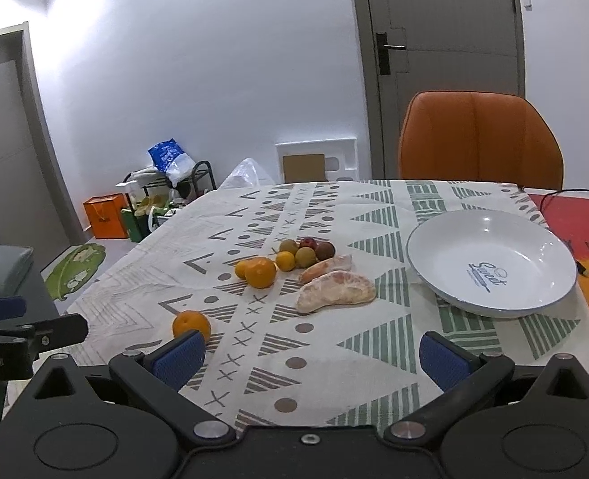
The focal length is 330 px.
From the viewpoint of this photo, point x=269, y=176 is 195cm away.
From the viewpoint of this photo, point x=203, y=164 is 211cm away.
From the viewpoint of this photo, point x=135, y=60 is 185cm away.
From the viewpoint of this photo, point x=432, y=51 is 144cm away.
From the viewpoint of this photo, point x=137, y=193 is 217cm away.
